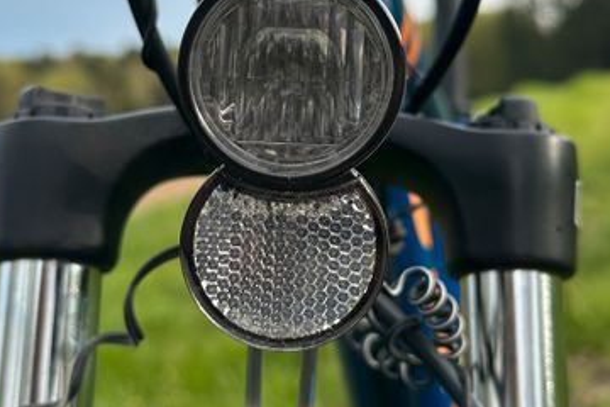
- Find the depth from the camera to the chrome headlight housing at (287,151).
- about 40.2 centimetres
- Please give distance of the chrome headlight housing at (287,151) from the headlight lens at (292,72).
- about 2.1 centimetres
